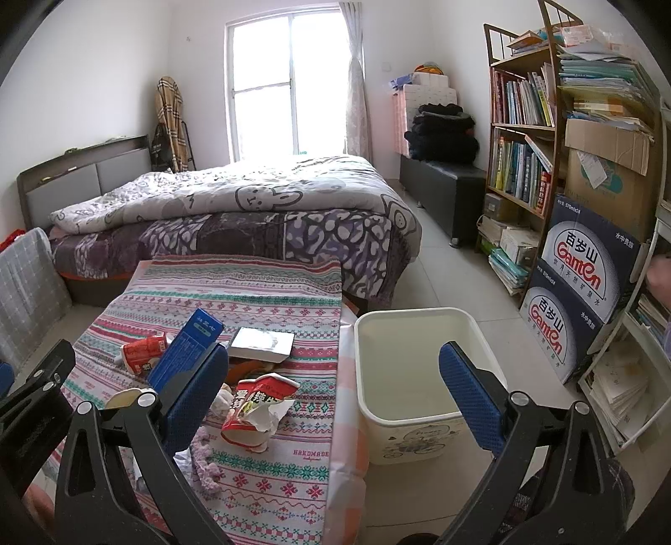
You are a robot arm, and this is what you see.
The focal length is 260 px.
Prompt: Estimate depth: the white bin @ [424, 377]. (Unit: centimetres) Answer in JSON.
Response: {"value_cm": 50.9}

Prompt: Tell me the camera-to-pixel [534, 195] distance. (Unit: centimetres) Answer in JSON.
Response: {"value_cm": 71.5}

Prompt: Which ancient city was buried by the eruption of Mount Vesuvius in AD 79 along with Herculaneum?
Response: Pompeii

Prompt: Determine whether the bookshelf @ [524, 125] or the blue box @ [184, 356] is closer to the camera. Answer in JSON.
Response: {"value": "blue box"}

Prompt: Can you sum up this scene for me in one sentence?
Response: Two black grippers with blue pads reach into a bright bedroom, where a patterned cloth holds assorted litter and small items beside an empty pale bin, with a bed and full bookshelves behind.

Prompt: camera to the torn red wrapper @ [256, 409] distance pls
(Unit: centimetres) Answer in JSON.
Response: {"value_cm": 24.4}

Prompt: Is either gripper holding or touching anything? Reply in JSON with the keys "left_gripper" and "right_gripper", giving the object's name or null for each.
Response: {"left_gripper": "blue box", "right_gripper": null}

